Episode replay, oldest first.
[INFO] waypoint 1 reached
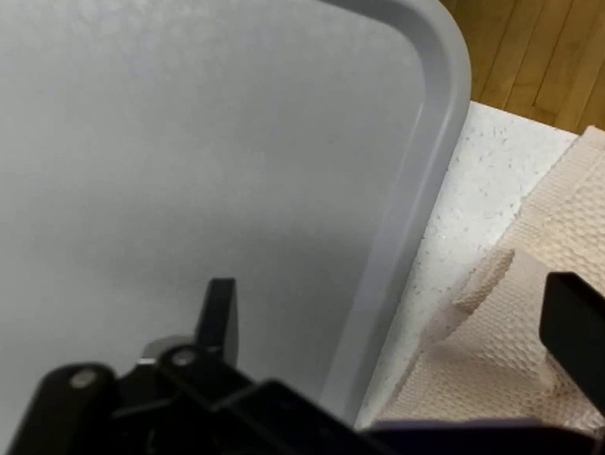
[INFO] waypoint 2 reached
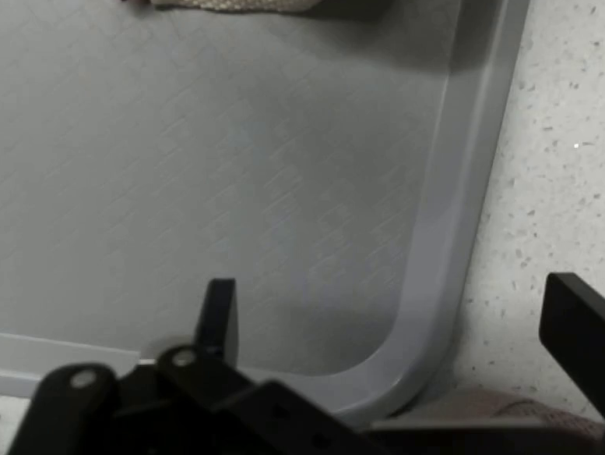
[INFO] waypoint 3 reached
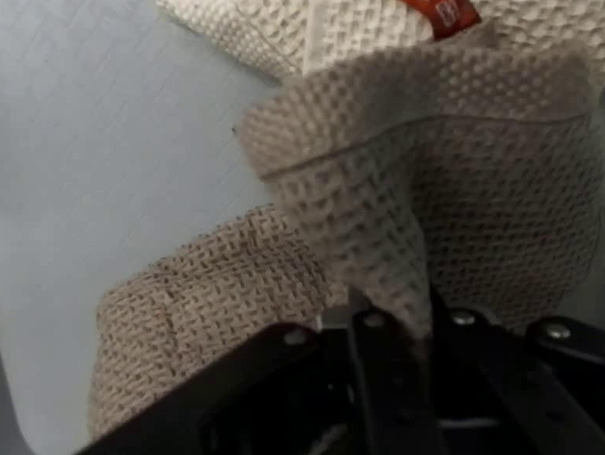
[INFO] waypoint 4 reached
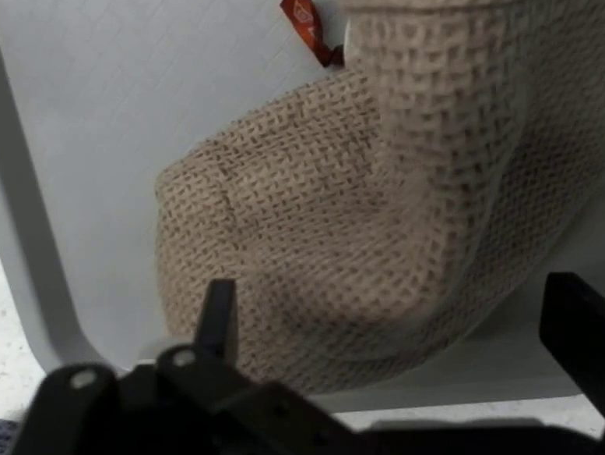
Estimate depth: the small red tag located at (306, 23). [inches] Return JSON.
{"estimate_in": 8.4}
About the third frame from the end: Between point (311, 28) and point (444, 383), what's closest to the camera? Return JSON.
{"estimate": "point (311, 28)"}
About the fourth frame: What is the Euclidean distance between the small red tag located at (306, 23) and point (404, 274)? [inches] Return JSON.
{"estimate_in": 4.2}
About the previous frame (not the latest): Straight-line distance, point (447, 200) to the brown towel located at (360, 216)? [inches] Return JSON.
{"estimate_in": 1.4}
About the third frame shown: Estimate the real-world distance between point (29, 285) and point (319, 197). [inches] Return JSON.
{"estimate_in": 7.0}
